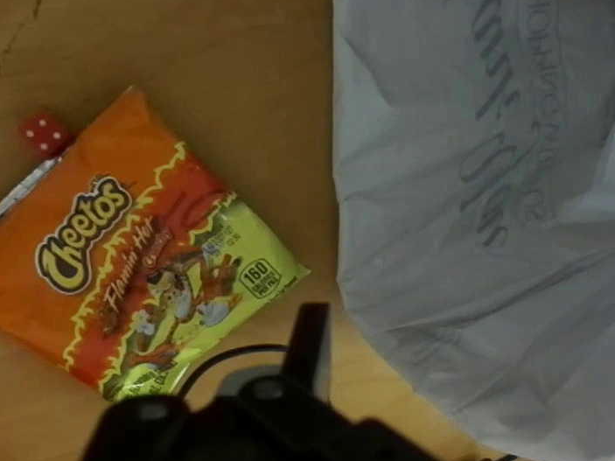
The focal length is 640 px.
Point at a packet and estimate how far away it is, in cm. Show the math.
Location: (122, 260)
Endpoints: (25, 179), (196, 360)
Size in pixels = sqrt((196 - 25)^2 + (360 - 179)^2) = 249 px
Actual size ≈ 11.4 cm
Distance from the camera = focal length * actual size / size in pixels = 640 * 11.4 / 249 = 29.3 cm
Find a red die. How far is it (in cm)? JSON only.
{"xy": [45, 133], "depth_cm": 27.5}
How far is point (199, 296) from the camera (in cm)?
31.8
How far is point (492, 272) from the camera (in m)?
0.375
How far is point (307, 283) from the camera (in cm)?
37.0
